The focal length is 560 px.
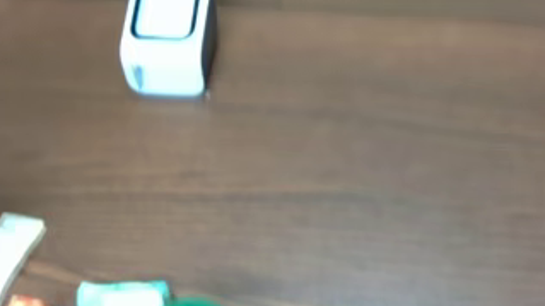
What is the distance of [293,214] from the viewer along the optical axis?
1.703 feet

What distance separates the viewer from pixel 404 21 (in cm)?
65.3

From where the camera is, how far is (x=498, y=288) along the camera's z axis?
18.12 inches

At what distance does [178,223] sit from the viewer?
52.6 centimetres

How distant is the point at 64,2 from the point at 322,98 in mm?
384

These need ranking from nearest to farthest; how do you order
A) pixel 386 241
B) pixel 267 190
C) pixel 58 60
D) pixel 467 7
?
pixel 386 241, pixel 267 190, pixel 467 7, pixel 58 60

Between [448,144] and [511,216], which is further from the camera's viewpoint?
[448,144]

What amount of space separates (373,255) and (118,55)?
38.7 cm

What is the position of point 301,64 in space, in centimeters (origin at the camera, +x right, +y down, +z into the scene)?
(3.3, -10.0, 62.9)

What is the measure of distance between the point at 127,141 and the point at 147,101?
56 mm

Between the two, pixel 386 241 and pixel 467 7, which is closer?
pixel 386 241

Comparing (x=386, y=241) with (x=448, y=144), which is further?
(x=448, y=144)

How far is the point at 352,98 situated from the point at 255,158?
0.125m

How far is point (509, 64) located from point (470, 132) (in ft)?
0.350

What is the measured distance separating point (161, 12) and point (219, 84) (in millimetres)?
99

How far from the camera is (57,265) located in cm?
51.2

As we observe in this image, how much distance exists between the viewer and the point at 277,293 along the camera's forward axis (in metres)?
0.477

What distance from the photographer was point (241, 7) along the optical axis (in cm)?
69.4

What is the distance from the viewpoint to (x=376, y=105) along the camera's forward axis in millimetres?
584

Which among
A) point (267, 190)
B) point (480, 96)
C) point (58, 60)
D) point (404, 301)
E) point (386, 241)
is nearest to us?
point (404, 301)

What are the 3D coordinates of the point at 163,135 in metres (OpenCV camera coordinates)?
(-0.116, -0.018, 0.589)

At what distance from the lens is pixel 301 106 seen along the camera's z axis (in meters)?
0.593

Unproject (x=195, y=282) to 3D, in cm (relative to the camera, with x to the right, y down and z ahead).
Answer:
(-6.8, 11.5, 49.0)
